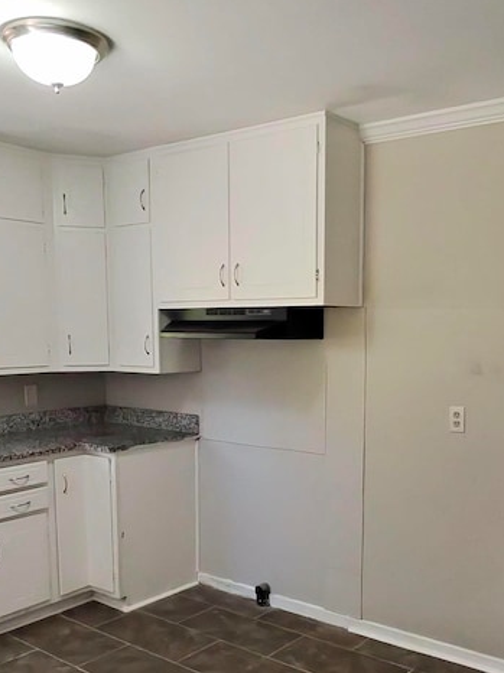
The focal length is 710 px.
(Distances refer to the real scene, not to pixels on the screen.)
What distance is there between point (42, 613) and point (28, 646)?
0.34 metres

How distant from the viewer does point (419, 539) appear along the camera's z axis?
3336mm

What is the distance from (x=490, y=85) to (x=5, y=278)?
2563 mm

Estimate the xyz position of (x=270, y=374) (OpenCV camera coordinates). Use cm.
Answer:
(11, 22, 394)

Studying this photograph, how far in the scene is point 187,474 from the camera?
428 centimetres

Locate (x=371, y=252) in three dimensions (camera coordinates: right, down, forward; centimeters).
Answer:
(58, -40, 352)

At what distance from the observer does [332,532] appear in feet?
12.0

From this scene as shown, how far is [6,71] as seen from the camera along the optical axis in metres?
2.83

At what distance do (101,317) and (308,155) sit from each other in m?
1.63

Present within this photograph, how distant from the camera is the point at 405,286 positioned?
341 centimetres

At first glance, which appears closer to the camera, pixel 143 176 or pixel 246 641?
pixel 246 641

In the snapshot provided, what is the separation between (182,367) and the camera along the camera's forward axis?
420cm

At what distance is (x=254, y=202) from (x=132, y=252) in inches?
37.5

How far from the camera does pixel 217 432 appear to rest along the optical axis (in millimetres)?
4216

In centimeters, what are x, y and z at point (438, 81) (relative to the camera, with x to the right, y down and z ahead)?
(72, -97, 287)

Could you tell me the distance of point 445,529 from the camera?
10.7ft

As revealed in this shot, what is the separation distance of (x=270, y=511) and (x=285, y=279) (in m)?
1.36

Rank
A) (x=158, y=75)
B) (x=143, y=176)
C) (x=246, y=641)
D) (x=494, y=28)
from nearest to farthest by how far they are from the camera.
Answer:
(x=494, y=28) < (x=158, y=75) < (x=246, y=641) < (x=143, y=176)

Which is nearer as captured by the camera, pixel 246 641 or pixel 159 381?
pixel 246 641

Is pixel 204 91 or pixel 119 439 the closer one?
pixel 204 91

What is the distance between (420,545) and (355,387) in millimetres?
836

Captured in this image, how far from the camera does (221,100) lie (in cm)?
317

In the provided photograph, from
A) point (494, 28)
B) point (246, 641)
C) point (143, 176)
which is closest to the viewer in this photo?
point (494, 28)
